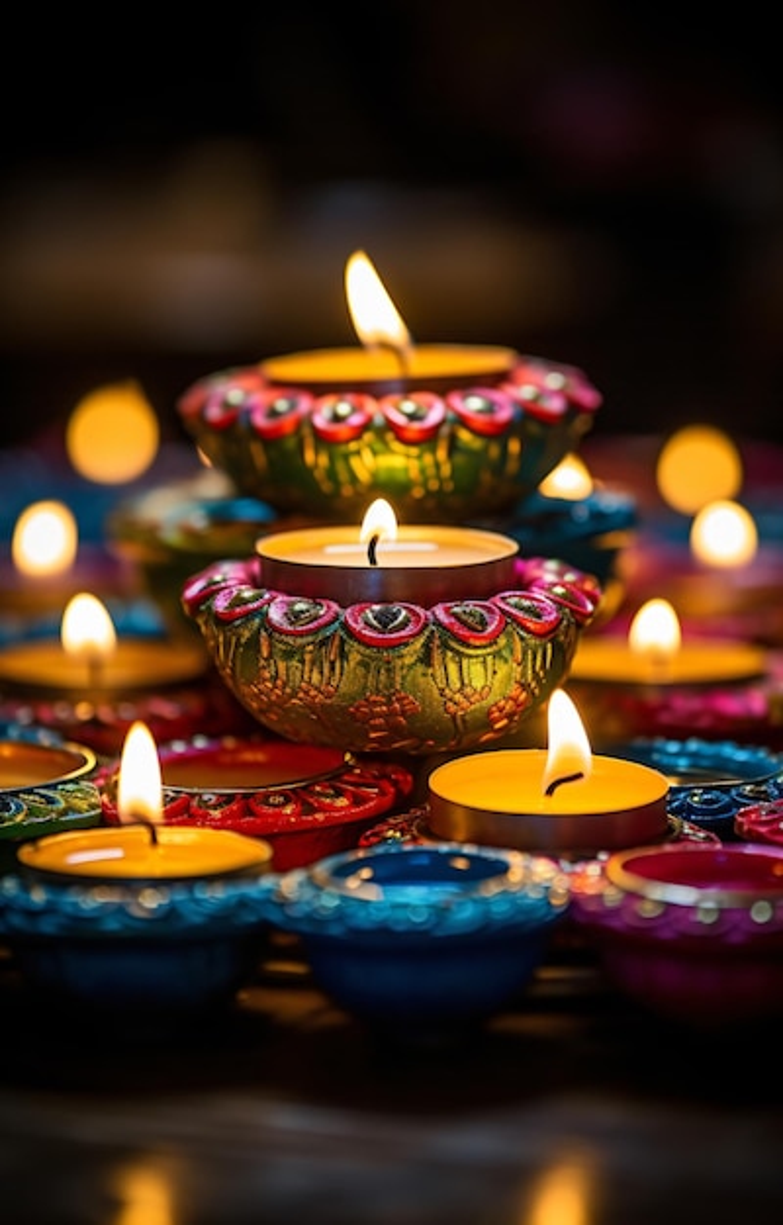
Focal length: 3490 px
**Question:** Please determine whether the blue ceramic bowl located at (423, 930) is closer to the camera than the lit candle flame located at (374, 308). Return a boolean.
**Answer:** True

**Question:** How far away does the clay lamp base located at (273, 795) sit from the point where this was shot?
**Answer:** 52.0 centimeters

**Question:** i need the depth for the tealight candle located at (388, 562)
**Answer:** 53.6 centimeters

